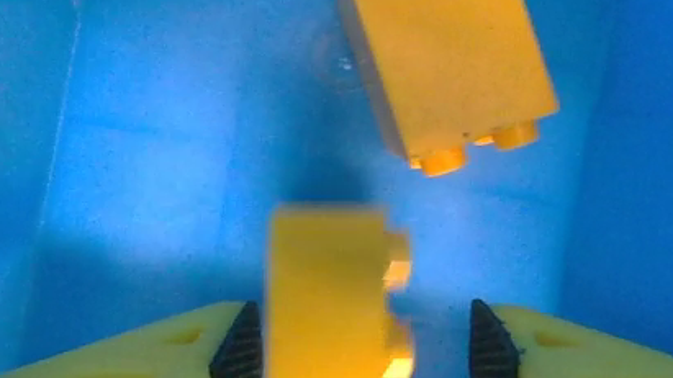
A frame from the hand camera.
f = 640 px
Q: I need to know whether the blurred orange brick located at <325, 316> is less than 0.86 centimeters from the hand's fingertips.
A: no
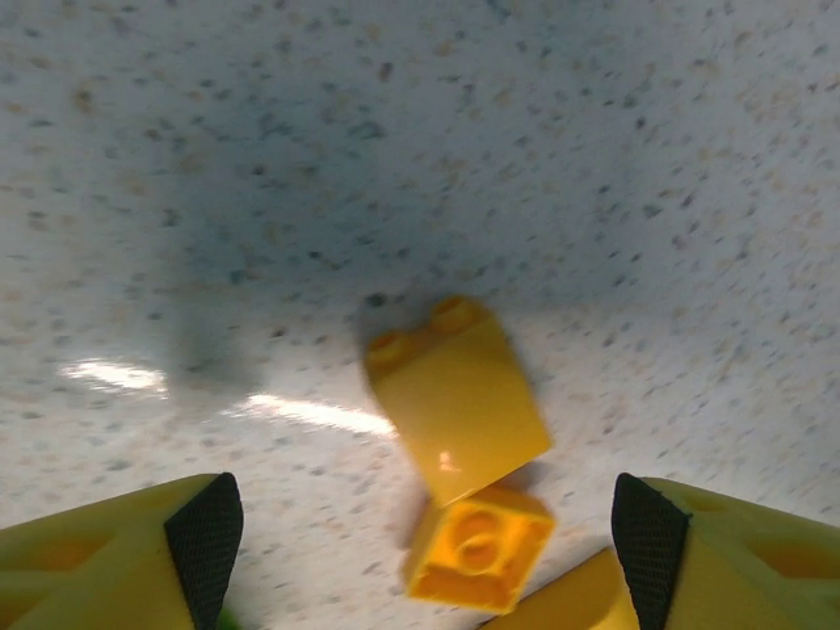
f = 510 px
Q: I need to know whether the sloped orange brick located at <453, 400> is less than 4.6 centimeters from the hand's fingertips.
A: yes
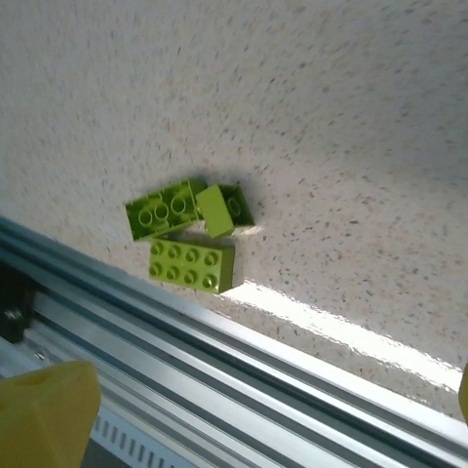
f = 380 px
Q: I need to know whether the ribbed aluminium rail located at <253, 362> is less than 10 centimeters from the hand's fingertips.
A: no
